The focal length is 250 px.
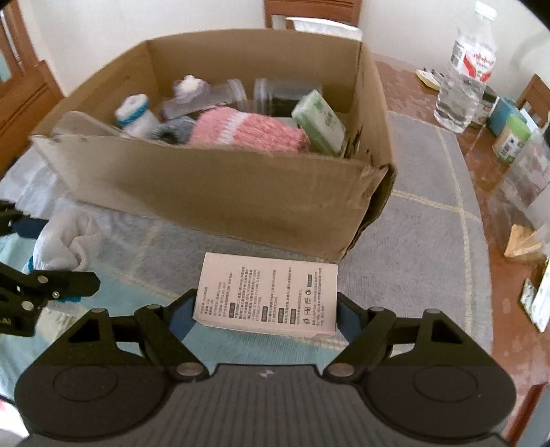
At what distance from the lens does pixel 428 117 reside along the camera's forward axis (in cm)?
30.6

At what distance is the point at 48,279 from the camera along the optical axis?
0.349 ft

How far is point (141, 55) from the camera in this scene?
250 millimetres

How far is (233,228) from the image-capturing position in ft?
0.601

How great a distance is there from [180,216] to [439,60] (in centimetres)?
119.7

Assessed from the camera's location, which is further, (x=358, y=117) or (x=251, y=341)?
(x=358, y=117)

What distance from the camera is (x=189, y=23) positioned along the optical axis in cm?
84.0

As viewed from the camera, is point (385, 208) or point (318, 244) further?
point (385, 208)

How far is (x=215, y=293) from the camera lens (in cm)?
11.9

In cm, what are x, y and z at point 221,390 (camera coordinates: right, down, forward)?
(-1.0, 3.4, 4.8)

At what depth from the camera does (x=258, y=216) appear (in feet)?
0.519

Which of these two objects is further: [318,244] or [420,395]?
[318,244]

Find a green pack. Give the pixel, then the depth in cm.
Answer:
(317,120), 21.2 cm

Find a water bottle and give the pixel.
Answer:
(463, 72)

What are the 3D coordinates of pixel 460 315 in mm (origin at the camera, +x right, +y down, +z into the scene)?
(164, 68, 162)

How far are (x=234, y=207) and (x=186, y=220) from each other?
60 mm

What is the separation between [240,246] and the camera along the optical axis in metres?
0.202

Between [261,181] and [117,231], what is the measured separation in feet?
0.540

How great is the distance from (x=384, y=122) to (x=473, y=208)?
19.6cm
